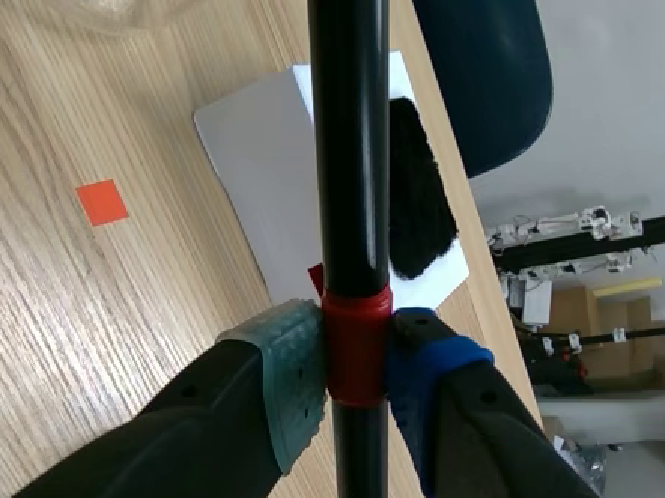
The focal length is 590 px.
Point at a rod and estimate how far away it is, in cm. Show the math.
Position in the image: (349, 253)
Edge pixels: (324, 313), (390, 312)
Span in the image = √((390 - 324)² + (313 - 312)²) = 66 px
Actual span ≈ 1.3 cm
Distance from the camera = focal length × actual span / span in the image = 590 × 1.3 / 66 = 11.6 cm
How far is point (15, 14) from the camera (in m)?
0.252
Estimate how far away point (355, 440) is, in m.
0.129
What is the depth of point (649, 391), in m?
2.452
